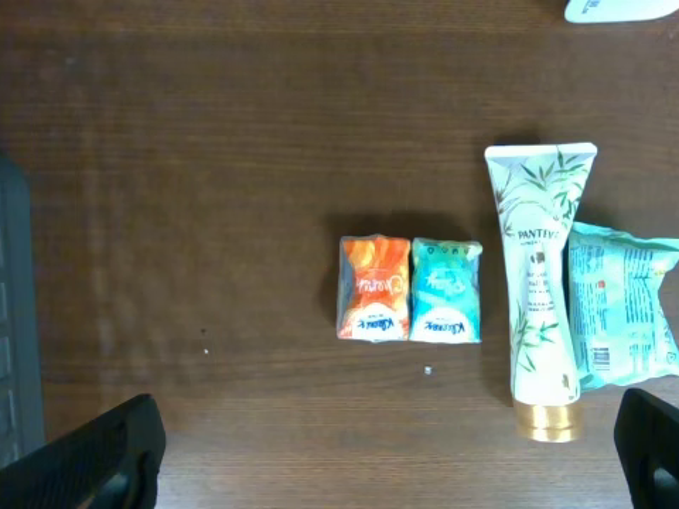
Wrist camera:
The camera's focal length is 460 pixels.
Question: If this photo were printed on thin paper and held up to a light, would the orange tissue pack look to the right or left of the tube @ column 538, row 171 when seen from the front?
Answer: left

Question: Does the teal packet @ column 446, row 260 appear somewhere other than right of the photo's centre?
Answer: no

Question: In a coordinate system for this image where y increases upward, would the orange tissue pack get a higher y value than the tube?
Answer: no

Question: Sorting the image centre and the tube by x ascending, which comes first, the object or the centre?
Answer: the centre

Question: If you index the photo as a matrix with rows counted from the top, does the orange tissue pack sit in an earlier row than the tube?
Answer: no

